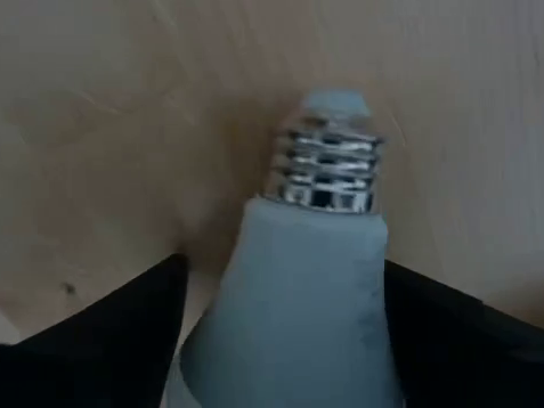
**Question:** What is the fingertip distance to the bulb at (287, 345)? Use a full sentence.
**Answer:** The distance from the fingertips to the bulb at (287, 345) is 3.2 cm.

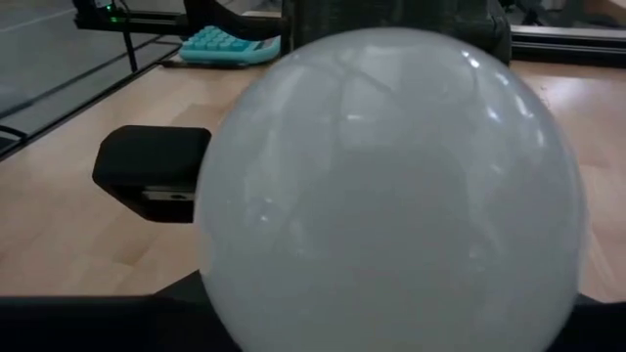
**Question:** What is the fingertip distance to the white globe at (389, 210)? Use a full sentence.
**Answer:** The distance from the fingertips to the white globe at (389, 210) is 5.8 cm.

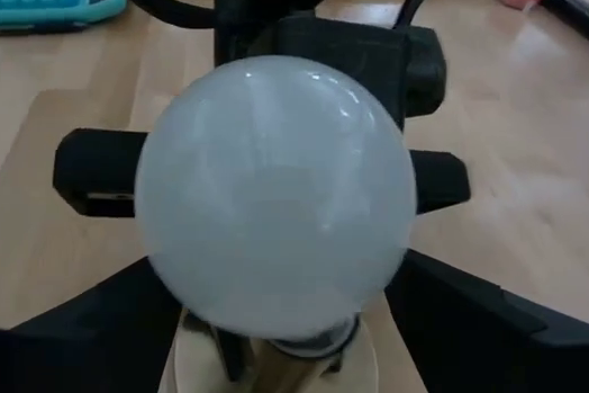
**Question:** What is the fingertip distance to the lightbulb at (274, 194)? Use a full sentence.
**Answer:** The distance from the fingertips to the lightbulb at (274, 194) is 4.5 cm.

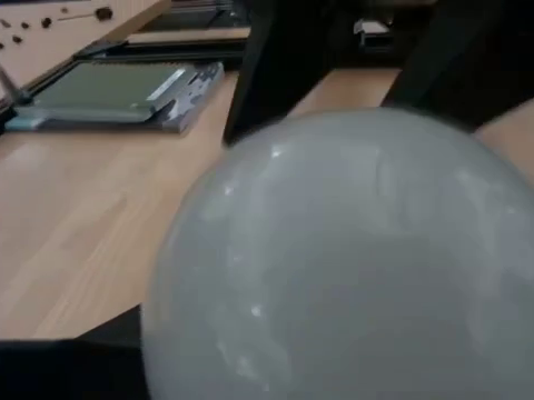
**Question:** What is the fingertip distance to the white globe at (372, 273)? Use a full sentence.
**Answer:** The distance from the fingertips to the white globe at (372, 273) is 5.1 cm.

